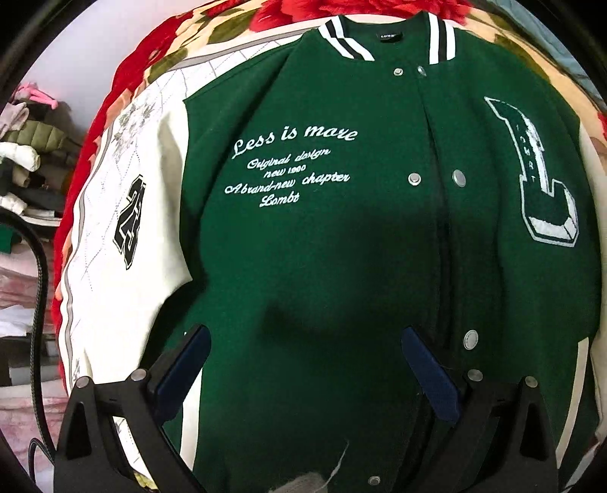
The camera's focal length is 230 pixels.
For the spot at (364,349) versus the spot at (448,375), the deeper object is the spot at (364,349).
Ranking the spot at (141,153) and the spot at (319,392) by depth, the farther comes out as the spot at (141,153).
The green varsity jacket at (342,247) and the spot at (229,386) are one hundred thirty millimetres apart.
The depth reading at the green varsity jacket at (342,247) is one hundred forty-four millimetres.
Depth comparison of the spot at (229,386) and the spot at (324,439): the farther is the spot at (229,386).
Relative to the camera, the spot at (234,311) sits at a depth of one hundred fifty-eight millimetres.
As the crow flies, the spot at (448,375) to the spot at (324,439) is ninety-seven millimetres.
